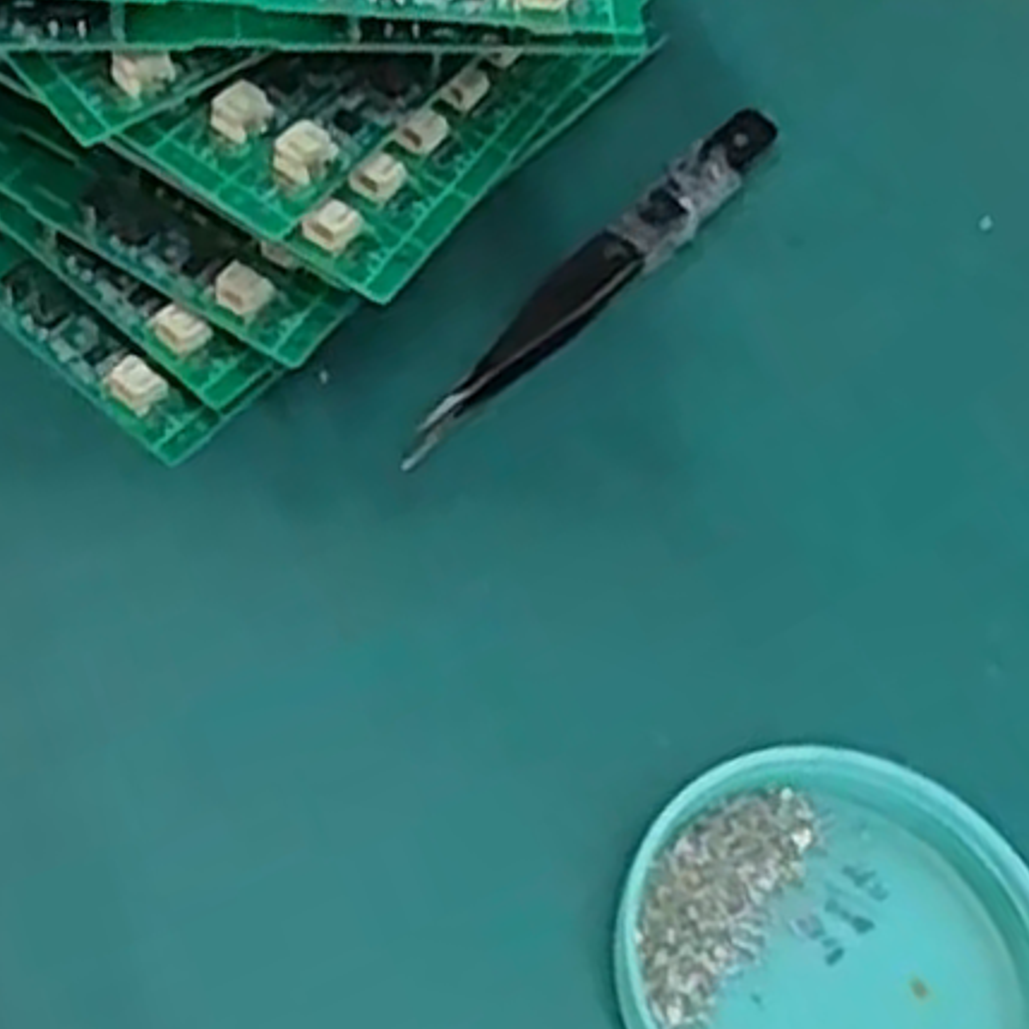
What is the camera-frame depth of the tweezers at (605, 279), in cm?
33.9
